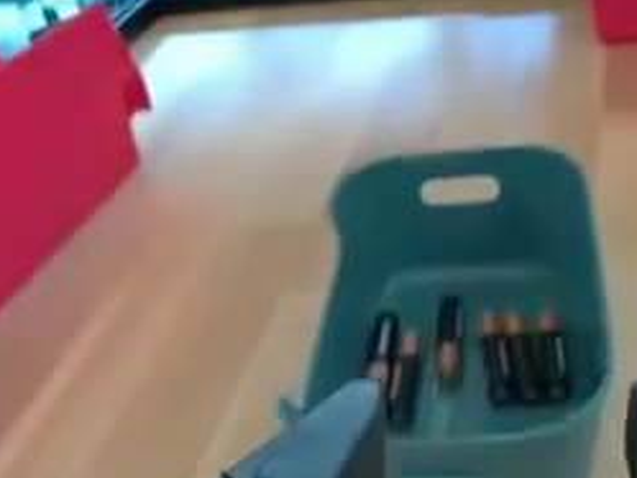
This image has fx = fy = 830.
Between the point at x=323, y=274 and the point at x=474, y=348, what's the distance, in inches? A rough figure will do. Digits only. 4
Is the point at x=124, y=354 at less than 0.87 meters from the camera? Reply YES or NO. YES.
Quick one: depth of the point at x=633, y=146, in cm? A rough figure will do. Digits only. 45
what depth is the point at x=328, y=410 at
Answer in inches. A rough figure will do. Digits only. 4
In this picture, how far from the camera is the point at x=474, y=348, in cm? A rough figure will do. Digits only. 35
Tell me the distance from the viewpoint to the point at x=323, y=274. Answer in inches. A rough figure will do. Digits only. 16
